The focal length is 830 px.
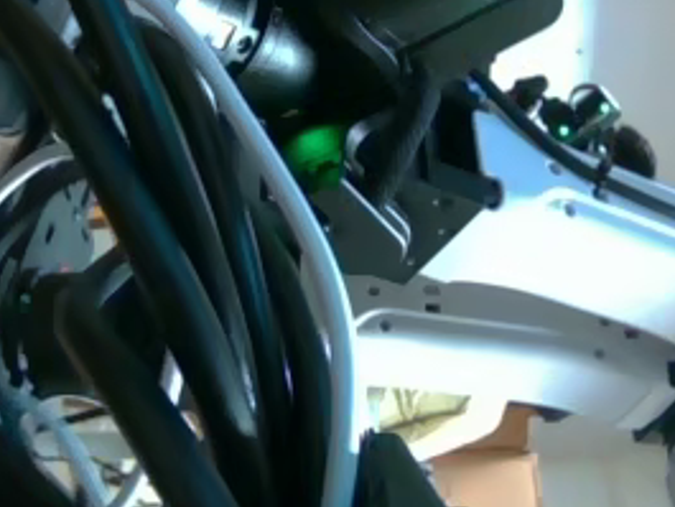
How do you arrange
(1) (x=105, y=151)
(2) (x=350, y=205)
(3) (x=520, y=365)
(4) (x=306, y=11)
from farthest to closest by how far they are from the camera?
(3) (x=520, y=365) > (2) (x=350, y=205) > (4) (x=306, y=11) > (1) (x=105, y=151)

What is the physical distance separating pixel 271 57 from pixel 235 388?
7.04 inches

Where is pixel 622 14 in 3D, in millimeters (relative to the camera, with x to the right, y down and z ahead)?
(1255, -1058, 3616)

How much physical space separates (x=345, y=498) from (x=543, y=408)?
36.0cm

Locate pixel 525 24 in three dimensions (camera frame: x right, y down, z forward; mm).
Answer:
(55, -67, 238)

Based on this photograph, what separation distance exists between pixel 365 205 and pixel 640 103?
3.993 meters

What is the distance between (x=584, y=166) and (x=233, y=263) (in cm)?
26.3

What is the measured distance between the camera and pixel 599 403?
0.410 m

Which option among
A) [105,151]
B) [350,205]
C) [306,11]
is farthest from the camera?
[350,205]

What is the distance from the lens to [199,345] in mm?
76

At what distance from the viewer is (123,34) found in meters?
0.080

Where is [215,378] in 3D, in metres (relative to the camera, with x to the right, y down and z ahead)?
(-0.011, 0.011, 0.076)

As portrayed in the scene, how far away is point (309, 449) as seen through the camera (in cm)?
8.3

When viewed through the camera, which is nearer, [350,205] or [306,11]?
[306,11]

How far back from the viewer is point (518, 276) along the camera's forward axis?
329 mm

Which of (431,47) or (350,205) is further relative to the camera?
(350,205)

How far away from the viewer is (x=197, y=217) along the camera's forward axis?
3.18 inches

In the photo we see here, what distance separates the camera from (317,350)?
8.7 centimetres

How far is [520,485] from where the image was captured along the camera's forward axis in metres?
4.334

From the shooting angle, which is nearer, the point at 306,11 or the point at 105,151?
the point at 105,151

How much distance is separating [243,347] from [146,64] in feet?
0.096

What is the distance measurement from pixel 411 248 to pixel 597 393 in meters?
0.161

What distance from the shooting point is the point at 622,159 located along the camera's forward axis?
34.8cm
